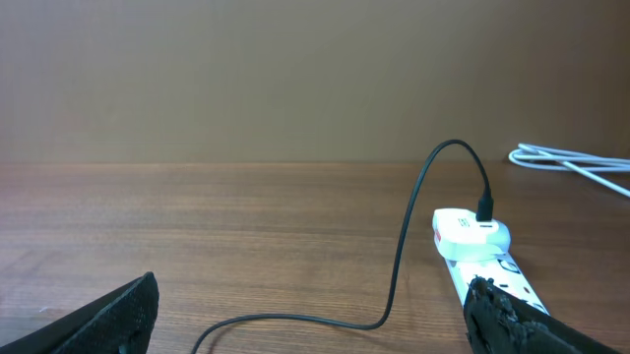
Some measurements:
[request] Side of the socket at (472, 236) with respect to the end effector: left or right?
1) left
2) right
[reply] 2)
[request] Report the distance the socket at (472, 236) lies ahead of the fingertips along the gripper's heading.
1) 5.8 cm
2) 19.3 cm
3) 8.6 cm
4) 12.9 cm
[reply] 2)
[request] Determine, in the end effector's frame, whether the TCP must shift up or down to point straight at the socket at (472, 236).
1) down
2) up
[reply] 1)
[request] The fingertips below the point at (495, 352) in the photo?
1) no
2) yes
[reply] 1)
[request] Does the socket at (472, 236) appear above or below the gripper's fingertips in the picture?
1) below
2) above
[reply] 2)
